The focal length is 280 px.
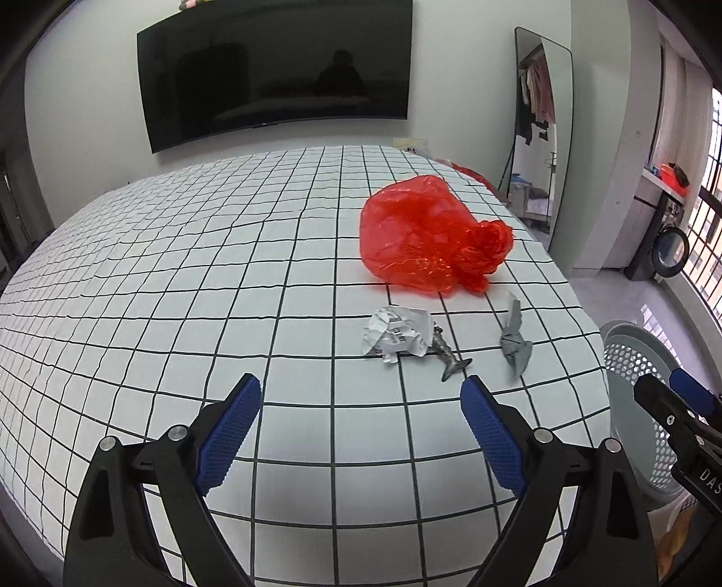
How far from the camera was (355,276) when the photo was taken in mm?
257

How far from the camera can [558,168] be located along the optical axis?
1.177 m

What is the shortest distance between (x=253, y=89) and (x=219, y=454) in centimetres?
145.1

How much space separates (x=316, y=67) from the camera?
0.917m

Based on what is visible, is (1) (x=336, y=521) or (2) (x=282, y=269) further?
(2) (x=282, y=269)

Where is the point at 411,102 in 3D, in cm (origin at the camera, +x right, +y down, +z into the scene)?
(25.0, -99.8, 110.4)

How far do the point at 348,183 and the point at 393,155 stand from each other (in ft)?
0.714

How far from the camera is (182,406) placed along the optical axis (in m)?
0.157

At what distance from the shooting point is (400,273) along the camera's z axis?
224 mm

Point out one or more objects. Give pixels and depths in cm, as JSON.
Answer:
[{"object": "red bag", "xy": [429, 235], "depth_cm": 21.9}]

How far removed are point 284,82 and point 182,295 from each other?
1.254 m

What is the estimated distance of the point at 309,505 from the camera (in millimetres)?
121

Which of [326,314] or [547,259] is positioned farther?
[547,259]

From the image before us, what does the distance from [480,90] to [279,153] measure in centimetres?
118.9

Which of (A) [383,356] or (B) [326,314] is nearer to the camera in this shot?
(A) [383,356]

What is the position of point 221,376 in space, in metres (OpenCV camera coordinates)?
(-0.102, 0.054, 0.178)

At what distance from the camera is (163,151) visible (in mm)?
1110

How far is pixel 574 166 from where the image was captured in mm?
1133
